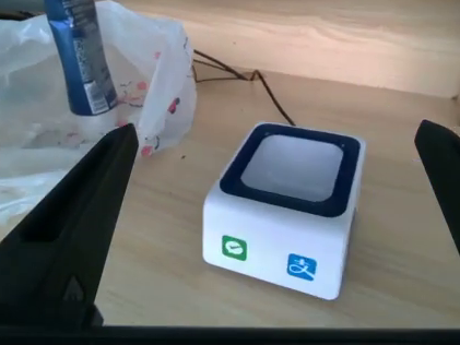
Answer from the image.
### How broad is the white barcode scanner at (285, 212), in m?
That'd be about 0.094 m.

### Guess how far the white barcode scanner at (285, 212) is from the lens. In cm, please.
Depth: 22.8 cm.

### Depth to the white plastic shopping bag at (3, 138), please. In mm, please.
Depth: 415 mm.

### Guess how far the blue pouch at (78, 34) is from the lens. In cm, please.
Looks like 39.1 cm.

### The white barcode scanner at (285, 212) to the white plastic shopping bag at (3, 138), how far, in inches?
It comes to 14.5 in.

